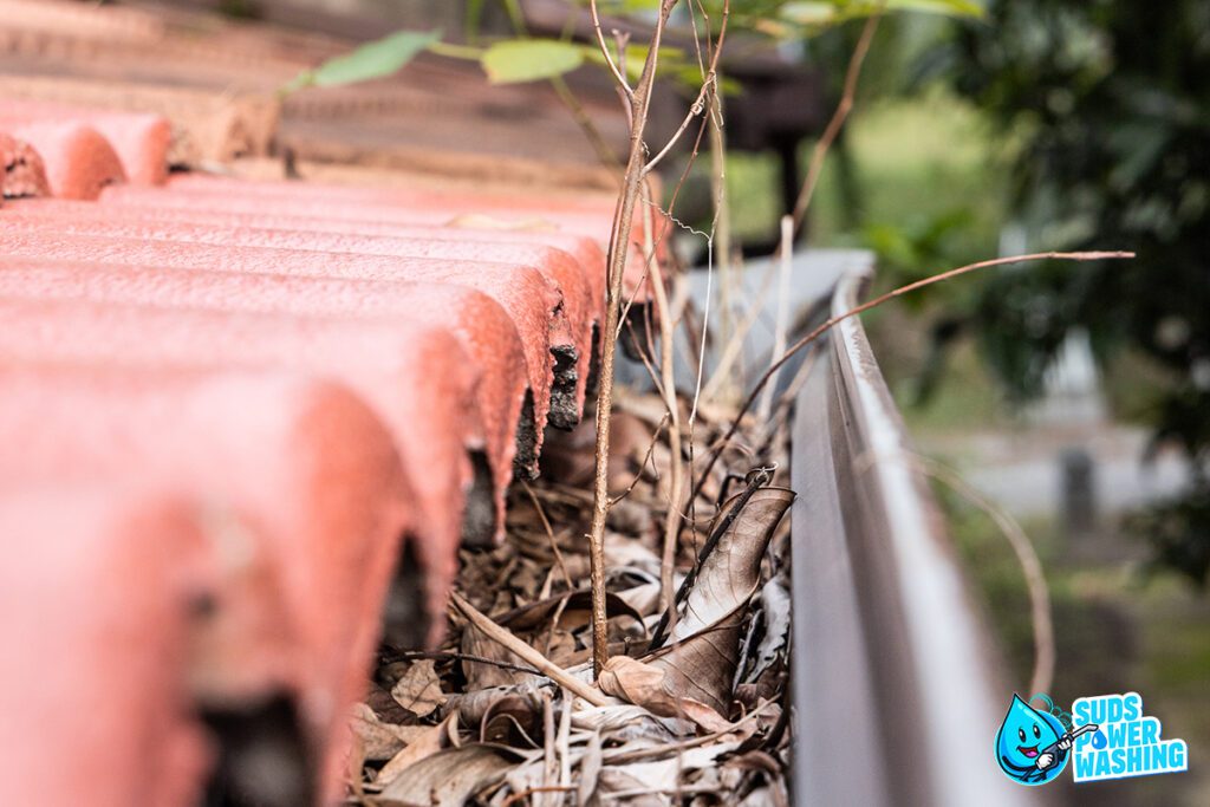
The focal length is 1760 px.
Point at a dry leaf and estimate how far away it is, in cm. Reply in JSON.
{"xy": [721, 604], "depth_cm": 79.1}
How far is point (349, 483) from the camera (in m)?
0.539
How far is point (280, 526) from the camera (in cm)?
51.3
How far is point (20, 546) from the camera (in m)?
0.481
